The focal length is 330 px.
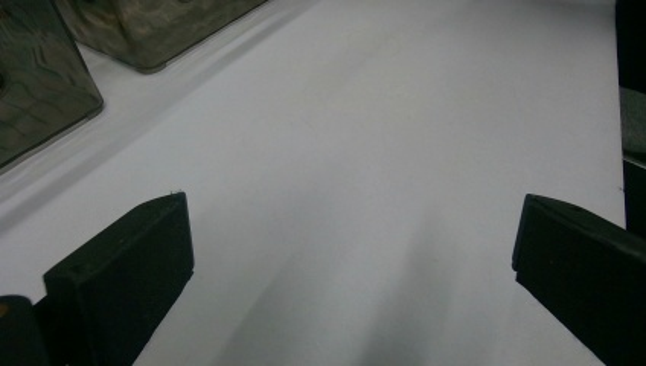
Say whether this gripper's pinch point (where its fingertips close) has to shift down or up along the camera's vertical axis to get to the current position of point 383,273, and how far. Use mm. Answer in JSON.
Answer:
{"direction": "down", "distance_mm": 31}

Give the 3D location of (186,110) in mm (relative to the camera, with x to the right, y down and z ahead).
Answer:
(-78, -42, 189)

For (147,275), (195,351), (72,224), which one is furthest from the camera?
(72,224)

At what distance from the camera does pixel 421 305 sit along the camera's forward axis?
0.13 m

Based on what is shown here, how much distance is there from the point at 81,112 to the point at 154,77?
4.9cm

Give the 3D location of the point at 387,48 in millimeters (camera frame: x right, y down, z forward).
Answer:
(48, -101, 246)

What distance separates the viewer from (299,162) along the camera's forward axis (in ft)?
0.57

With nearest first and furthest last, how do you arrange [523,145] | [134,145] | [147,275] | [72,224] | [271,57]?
[147,275], [72,224], [134,145], [523,145], [271,57]

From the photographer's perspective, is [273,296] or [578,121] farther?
[578,121]

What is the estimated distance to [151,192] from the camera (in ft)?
0.51

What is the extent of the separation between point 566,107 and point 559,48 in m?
0.08

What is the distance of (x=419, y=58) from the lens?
0.24 m

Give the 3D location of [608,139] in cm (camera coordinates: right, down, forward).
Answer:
(17.6, -2.7, 20.3)

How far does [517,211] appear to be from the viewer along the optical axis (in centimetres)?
16.5

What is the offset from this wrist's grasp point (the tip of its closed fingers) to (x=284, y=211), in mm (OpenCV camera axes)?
(-28, 6, 41)

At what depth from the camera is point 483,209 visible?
0.16 metres

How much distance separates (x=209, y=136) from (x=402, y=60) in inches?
5.81

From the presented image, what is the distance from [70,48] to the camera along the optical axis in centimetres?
15.5

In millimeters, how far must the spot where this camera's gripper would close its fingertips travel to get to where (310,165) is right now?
63

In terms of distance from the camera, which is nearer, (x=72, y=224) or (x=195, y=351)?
(x=195, y=351)

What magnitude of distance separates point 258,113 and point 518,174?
150mm

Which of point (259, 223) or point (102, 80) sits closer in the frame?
point (259, 223)

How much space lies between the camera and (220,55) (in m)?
0.22

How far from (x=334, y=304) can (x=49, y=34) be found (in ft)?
0.56

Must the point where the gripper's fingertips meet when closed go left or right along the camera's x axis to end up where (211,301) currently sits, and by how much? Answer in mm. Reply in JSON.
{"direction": "left", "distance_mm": 53}

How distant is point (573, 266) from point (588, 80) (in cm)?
24.3

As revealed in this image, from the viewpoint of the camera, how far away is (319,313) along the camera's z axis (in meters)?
0.13
